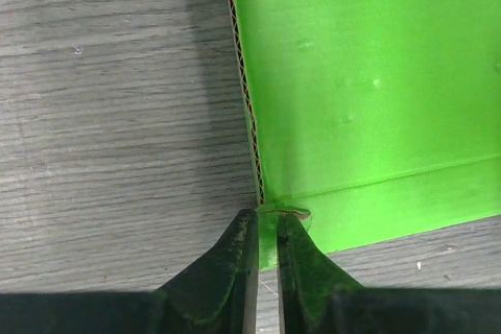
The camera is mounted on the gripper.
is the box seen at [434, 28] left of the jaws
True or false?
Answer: false
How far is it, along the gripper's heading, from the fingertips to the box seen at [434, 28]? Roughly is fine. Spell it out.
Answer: forty-one millimetres
